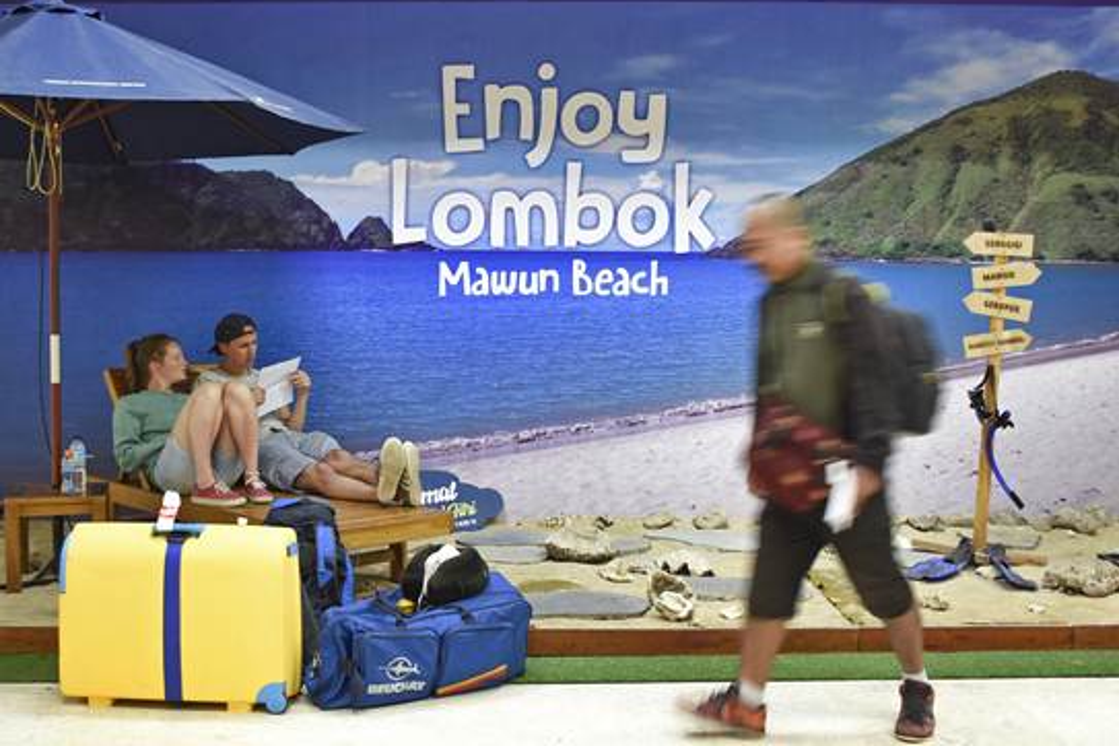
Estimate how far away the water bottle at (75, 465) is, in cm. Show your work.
Edges: (74, 436), (73, 494)
Real size ≈ 22.9 cm
Size in pixels = √((74 − 73)² + (494 − 436)²) = 58 px
Focal length ≈ 1590 px
Distance from the camera = focal length × real size ÷ size in pixels = 1590 × 22.9 ÷ 58 = 627.8 cm
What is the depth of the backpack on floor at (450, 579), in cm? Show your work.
Edges: (402, 575), (488, 575)
Real size ≈ 28.2 cm
Size in pixels = 488 − 402 = 86 px
Distance from the camera = focal length × real size ÷ size in pixels = 1590 × 28.2 ÷ 86 = 521.4 cm
